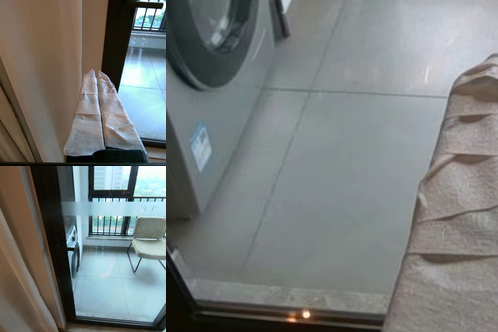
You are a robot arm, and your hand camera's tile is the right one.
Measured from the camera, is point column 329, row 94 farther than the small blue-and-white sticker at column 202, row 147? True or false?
true
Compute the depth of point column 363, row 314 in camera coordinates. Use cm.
about 130.7 centimeters
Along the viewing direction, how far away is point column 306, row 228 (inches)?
about 59.9 inches
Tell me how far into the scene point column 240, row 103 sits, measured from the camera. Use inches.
about 63.6 inches
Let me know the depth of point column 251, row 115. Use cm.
about 174.7 centimeters
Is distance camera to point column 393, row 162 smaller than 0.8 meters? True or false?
false
